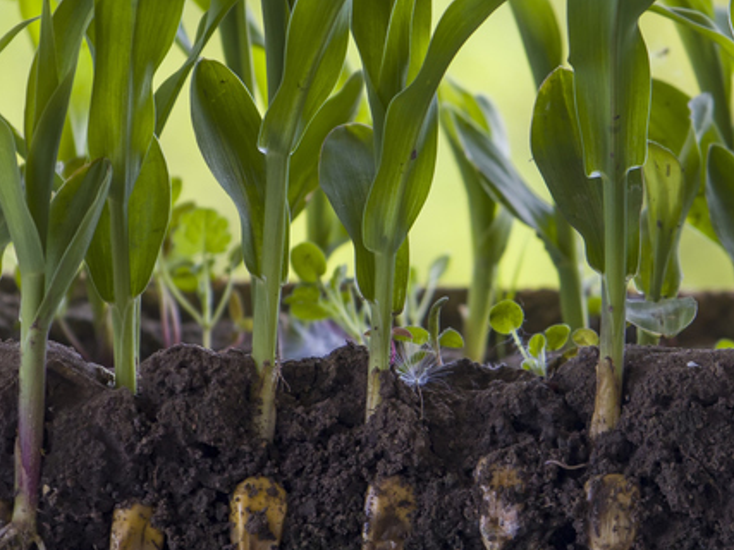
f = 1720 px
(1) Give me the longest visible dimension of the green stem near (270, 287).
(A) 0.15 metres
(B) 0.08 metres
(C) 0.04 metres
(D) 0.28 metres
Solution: (C)
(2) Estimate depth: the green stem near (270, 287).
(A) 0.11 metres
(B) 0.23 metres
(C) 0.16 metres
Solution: (B)
